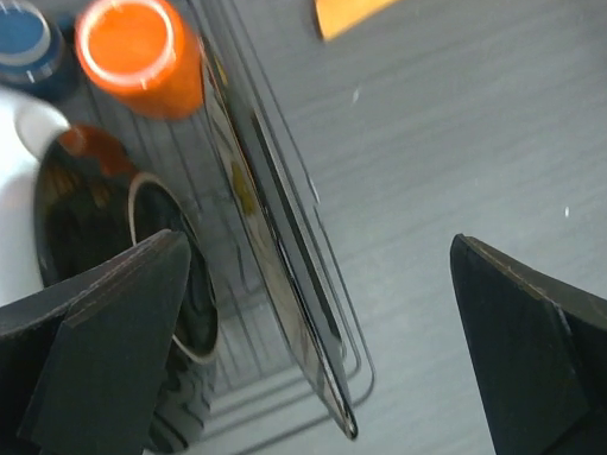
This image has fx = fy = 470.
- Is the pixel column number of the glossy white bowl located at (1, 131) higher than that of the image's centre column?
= no
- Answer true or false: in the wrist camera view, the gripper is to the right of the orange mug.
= true
